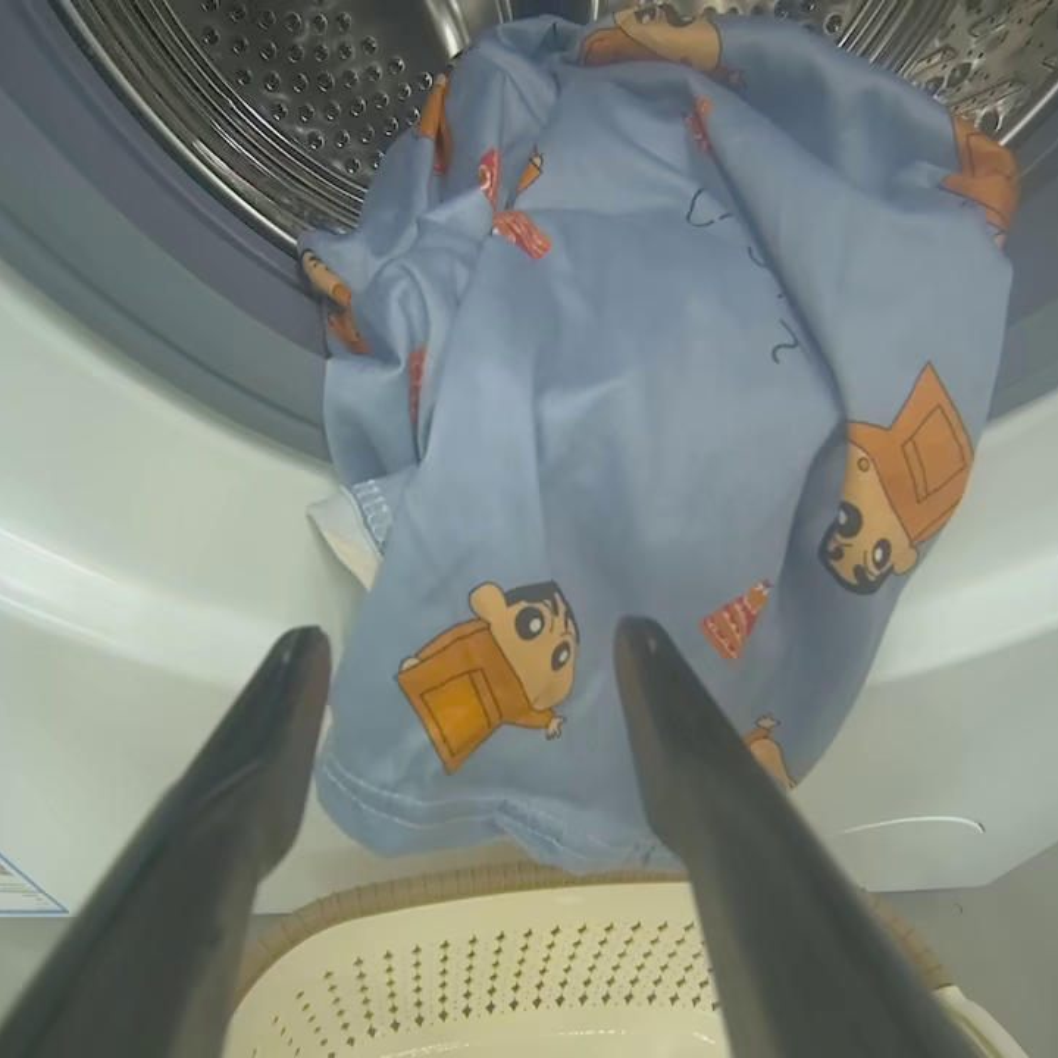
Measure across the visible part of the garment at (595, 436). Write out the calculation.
Actual size: about 15.4 cm
Opposite edges: (326, 413), (969, 470)
Apparent size = sqrt((969 - 326)^2 + (470 - 413)^2) = 646 px
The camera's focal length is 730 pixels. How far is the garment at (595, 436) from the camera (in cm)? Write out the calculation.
Depth = focal length * actual size / apparent size = 730 * 15.4 / 646 = 17.4 cm
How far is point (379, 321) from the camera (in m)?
0.17
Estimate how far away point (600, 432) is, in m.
0.15
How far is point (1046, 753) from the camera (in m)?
0.29
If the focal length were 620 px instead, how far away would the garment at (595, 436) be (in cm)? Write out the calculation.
Depth = focal length * actual size / apparent size = 620 * 15.4 / 646 = 14.8 cm
